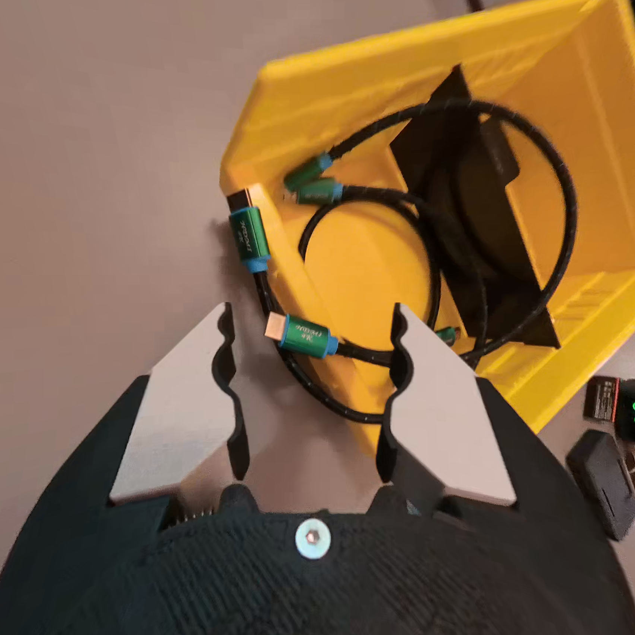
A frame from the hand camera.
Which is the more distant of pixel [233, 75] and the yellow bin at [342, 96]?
Pixel [233, 75], it's more distant.
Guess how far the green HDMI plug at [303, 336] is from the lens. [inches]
The depth is 6.0 in.
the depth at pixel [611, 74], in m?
0.234 m.
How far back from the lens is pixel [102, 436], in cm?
6.8 cm or so.
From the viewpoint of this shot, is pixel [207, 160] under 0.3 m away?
yep
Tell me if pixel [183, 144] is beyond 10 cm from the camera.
yep
